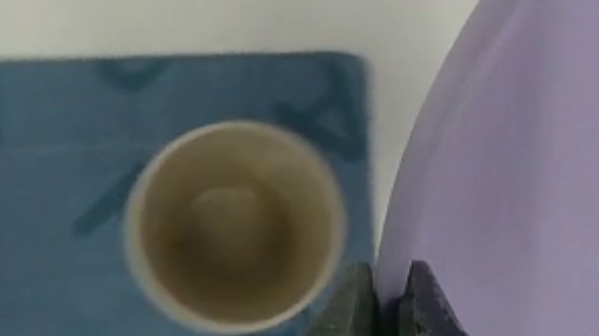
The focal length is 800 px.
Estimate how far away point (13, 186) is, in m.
0.43
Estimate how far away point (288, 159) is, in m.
0.36
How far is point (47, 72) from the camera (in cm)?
44.2
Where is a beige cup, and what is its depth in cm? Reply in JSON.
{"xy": [237, 222], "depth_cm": 45.4}
